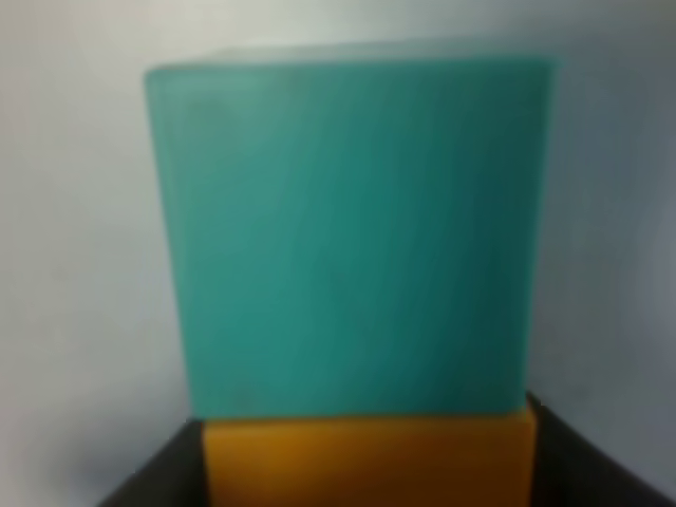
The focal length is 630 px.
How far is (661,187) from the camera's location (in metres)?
0.12

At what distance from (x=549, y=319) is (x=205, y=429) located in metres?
0.07

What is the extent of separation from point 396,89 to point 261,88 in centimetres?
1.5

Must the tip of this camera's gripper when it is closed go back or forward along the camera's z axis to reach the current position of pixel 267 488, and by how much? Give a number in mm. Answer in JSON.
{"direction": "back", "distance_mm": 30}

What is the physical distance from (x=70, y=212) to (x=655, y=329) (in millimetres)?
118

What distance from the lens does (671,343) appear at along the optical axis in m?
0.13

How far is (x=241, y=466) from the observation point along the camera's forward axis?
0.290 ft

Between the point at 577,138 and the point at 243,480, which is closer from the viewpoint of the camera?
the point at 243,480

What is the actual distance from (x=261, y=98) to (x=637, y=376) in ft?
0.34

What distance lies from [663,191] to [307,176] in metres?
0.08

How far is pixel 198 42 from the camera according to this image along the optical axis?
116mm

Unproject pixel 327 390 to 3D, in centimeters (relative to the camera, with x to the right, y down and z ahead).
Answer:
(-0.1, 1.8, 8.5)

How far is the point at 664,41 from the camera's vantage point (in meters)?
0.11

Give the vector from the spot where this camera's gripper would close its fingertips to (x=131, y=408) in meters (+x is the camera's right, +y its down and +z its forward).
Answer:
(-0.048, 0.001, 0.016)

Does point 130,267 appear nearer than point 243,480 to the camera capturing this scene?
No

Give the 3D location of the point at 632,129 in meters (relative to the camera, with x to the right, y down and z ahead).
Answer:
(0.054, -0.024, 0.118)

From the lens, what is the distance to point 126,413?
0.447 ft

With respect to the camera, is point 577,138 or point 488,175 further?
point 577,138

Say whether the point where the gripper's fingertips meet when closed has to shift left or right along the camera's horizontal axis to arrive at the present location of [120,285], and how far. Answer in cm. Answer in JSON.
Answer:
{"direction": "left", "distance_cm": 4.8}

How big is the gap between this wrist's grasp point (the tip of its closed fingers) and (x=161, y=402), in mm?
45

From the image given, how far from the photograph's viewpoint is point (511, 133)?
75 millimetres

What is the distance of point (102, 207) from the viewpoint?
0.12 m

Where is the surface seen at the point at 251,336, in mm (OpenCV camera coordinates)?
(-11, 10, 83)

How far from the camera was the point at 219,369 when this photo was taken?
85mm
